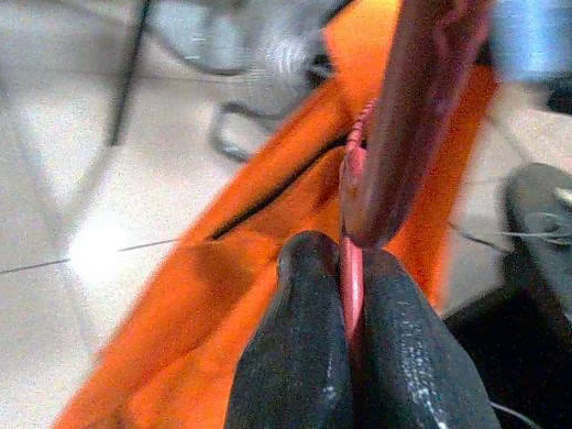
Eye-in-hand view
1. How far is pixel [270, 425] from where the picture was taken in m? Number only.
0.055
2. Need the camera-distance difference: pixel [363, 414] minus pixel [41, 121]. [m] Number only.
-0.907
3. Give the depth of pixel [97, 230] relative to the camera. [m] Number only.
0.908
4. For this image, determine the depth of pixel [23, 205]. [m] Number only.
0.865
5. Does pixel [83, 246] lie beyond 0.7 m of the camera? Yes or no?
yes
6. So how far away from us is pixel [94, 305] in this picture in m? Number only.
0.834
